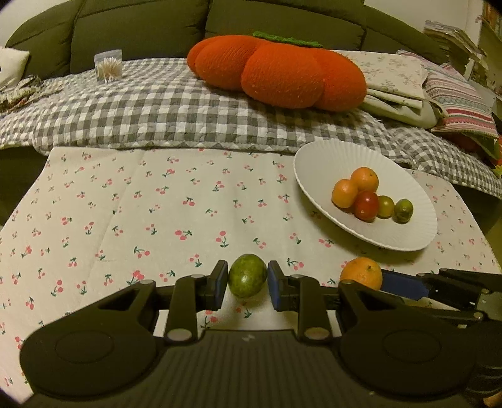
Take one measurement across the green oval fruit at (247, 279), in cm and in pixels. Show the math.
Real size ≈ 3.1 cm
Endpoints: (247, 253), (247, 298)
Size in pixels = 298 − 253 = 45 px
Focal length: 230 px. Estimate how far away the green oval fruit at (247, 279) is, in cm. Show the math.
Distance from the camera = focal length × real size / size in pixels = 230 × 3.1 / 45 = 15.8 cm
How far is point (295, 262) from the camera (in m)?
0.220
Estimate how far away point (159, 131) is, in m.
0.317
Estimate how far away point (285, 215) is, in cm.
26.2
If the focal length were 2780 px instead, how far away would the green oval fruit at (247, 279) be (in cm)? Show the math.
Distance from the camera = focal length × real size / size in pixels = 2780 × 3.1 / 45 = 191.5 cm
